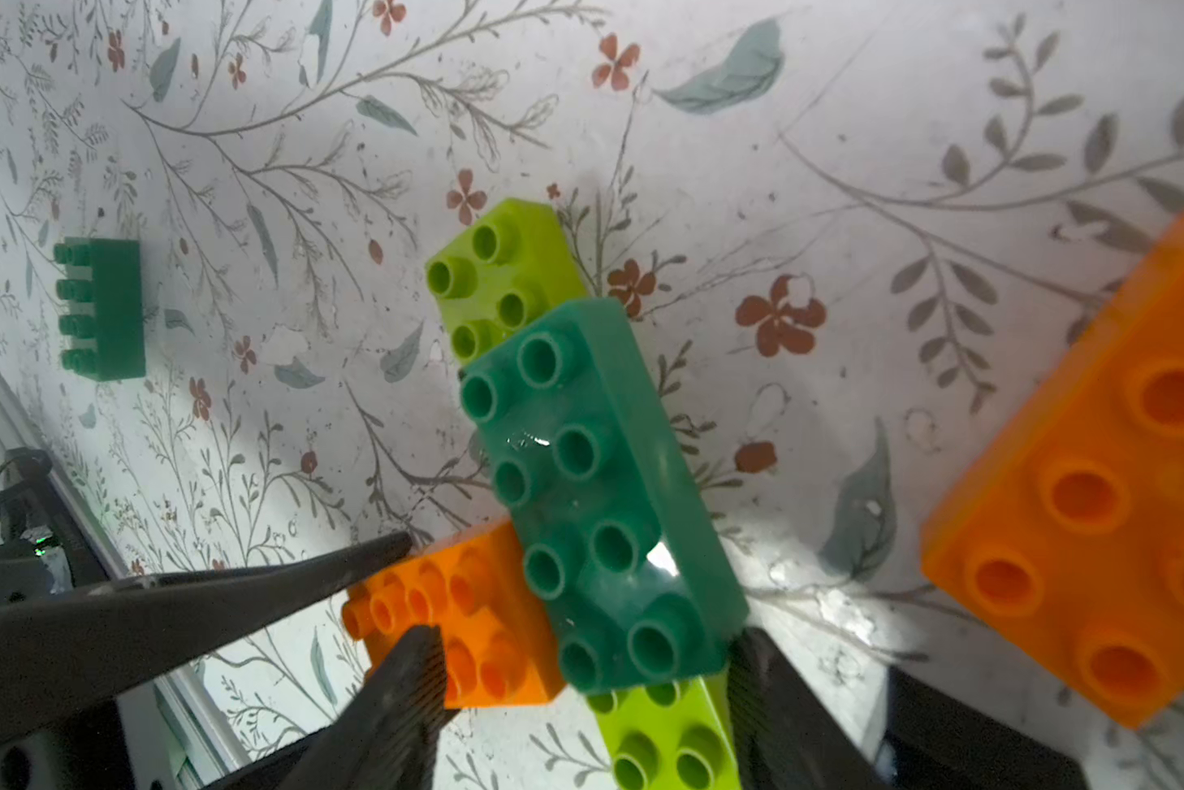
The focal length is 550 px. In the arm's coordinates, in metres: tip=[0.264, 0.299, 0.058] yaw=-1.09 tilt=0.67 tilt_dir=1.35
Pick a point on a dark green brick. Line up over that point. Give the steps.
Dark green brick: at (598, 481)
Going straight down, the gripper lands at: (617, 632)
Gap right in the image ≈ -0.003 m
Gap up in the image ≈ 0.027 m
Image right, in the arm's axes = (cos(yaw), sin(yaw)) = (cos(-1.09), sin(-1.09)) = (0.462, -0.887)
Image up, in the arm's axes = (-sin(yaw), cos(yaw)) = (0.887, 0.462)
Move = gap right · image right + gap up · image up = -0.003 · (0.462, -0.887) + 0.027 · (0.887, 0.462) = (0.023, 0.015) m
Goal = tip + move = (0.264, 0.299) + (0.023, 0.015) = (0.287, 0.314) m
Length of the move = √(0.023² + 0.015²) = 0.027 m
Already lined up (within 0.02 m)? 0.027 ≥ 0.02, so no
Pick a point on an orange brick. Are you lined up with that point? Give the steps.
Orange brick: at (478, 618)
Going straight down, the gripper lands at: (617, 632)
Gap right in the image ≈ -0.031 m
Gap up in the image ≈ -0.004 m
Image right, in the arm's axes = (cos(yaw), sin(yaw)) = (cos(-1.09), sin(-1.09)) = (0.462, -0.887)
Image up, in the arm's axes = (-sin(yaw), cos(yaw)) = (0.887, 0.462)
Move = gap right · image right + gap up · image up = -0.031 · (0.462, -0.887) + (-0.004) · (0.887, 0.462) = (-0.018, 0.026) m
Goal = tip + move = (0.264, 0.299) + (-0.018, 0.026) = (0.246, 0.325) m
Length of the move = √((-0.018)² + 0.026²) = 0.032 m
Lined up (within 0.02 m)? 0.032 ≥ 0.02, so no
